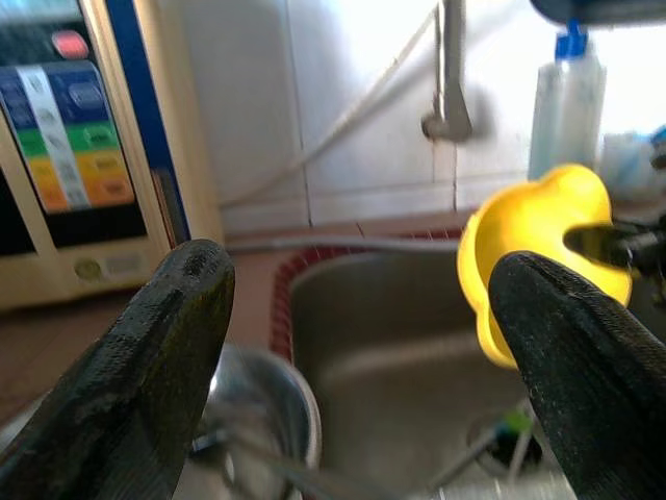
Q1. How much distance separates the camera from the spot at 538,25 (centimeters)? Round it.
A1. Roughly 49 centimeters.

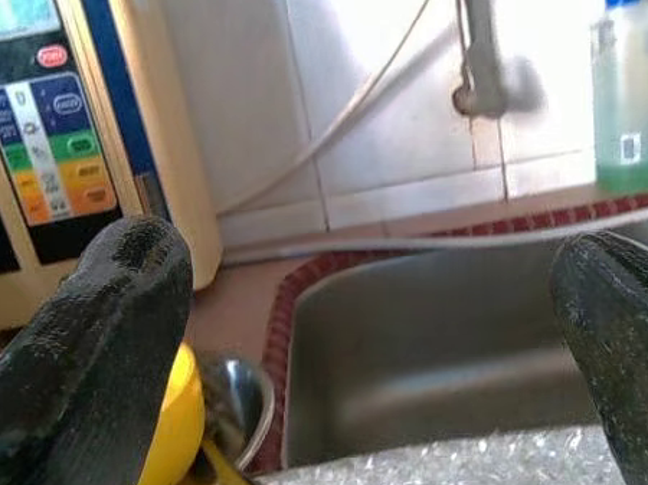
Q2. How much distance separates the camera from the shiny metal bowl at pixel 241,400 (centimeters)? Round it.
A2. Roughly 29 centimeters.

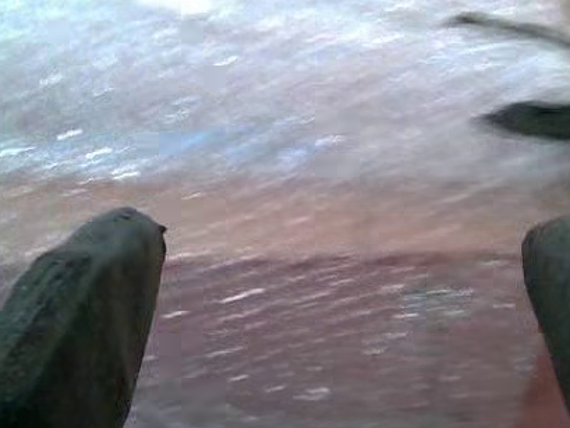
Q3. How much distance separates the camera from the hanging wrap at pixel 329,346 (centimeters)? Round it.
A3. Roughly 23 centimeters.

